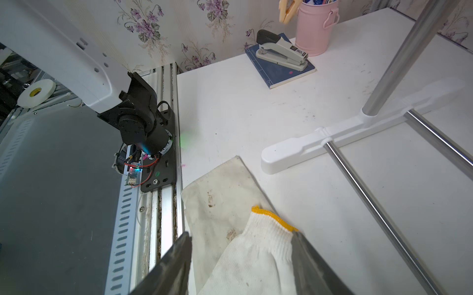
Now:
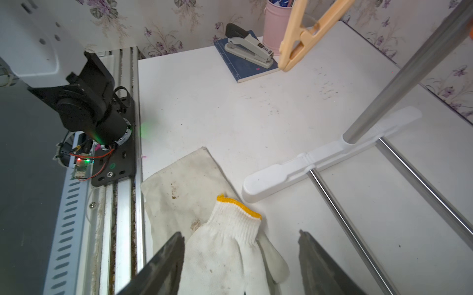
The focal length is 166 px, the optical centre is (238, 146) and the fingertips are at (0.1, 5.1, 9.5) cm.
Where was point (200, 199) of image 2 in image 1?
[235, 208]
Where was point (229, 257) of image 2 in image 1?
[265, 272]
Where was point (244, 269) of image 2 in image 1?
[281, 286]
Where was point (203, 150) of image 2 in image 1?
[237, 159]
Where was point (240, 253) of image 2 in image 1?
[277, 269]
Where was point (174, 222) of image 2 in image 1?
[211, 230]
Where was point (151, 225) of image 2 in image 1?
[191, 231]
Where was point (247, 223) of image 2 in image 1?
[284, 238]
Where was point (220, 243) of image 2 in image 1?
[256, 256]
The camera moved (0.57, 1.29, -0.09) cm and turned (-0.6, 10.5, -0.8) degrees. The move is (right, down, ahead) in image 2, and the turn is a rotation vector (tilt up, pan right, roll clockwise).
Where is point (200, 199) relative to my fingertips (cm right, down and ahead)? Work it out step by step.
Match in image 1: (235, 208)
Lens distortion: small
Corrected for the turn = (235, 208) rotated by (0.6, -10.5, 0.8) degrees = (203, 207)
Disparity in y = 207 - 199 = 8 px, too small to triangulate
Depth ~ 28.0 cm
Right of the camera ~ -6.4 cm
Down from the camera ~ 8.3 cm
Offset = (right, down, depth) - fingertips = (-6.4, 8.3, 28.0) - (0.1, 5.1, 9.5) = (-6.5, 3.2, 18.5) cm
Between the fingers? no
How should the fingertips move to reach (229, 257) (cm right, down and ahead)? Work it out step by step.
Match in image 1: (265, 272)
Lens distortion: small, but non-square pixels can throw off triangulation
Depth ~ 23.3 cm
Right of the camera ~ -1.2 cm
Down from the camera ~ 14.6 cm
Offset = (right, down, depth) - fingertips = (-1.2, 14.6, 23.3) - (0.1, 5.1, 9.5) = (-1.3, 9.5, 13.8) cm
Between the fingers? no
